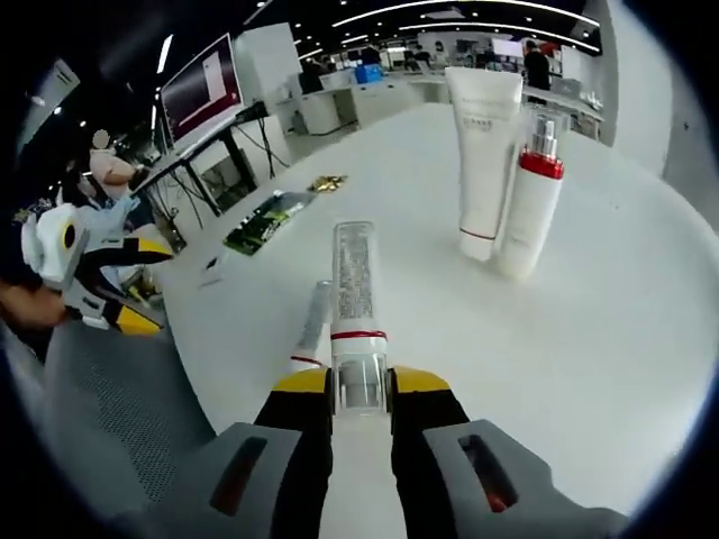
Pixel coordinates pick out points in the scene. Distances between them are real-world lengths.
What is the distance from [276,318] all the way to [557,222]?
1.263ft

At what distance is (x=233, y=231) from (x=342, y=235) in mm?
322

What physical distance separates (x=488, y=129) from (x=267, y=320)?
10.87 inches

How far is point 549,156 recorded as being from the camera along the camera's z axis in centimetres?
11.3

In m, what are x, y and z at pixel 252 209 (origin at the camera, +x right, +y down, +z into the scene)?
(-0.220, -0.113, 0.435)

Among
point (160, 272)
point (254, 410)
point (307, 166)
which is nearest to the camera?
point (254, 410)

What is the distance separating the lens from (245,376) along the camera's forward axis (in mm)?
199

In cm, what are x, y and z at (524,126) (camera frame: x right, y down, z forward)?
(11.7, -10.0, 11.9)

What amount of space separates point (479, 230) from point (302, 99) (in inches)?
152.36

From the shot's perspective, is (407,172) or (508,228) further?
(407,172)

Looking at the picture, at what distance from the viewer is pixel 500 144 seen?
14.1 centimetres

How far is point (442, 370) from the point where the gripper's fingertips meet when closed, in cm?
7.6

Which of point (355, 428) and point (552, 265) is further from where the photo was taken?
point (552, 265)

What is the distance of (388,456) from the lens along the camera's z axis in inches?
5.24

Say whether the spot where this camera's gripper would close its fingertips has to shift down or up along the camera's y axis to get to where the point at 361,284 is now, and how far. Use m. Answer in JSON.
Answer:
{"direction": "up", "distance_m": 0.044}

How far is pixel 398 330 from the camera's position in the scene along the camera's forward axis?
20.6 cm

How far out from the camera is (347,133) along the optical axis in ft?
10.108

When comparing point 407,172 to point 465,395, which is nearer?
point 465,395

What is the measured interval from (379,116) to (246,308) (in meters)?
2.891

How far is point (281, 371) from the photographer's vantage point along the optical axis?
198 millimetres

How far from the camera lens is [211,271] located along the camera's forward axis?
32.7 centimetres

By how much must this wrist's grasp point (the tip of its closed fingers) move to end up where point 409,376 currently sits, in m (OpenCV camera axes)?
(0.010, -0.006, -0.032)

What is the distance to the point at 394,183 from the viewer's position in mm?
379

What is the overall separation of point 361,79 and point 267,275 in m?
3.037

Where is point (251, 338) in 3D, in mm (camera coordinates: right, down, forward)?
(-119, 79, 229)

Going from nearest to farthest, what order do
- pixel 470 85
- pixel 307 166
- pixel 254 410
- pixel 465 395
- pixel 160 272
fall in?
pixel 470 85 → pixel 465 395 → pixel 254 410 → pixel 160 272 → pixel 307 166

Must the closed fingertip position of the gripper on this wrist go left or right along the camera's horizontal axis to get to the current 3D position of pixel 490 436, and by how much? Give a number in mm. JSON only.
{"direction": "right", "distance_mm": 26}
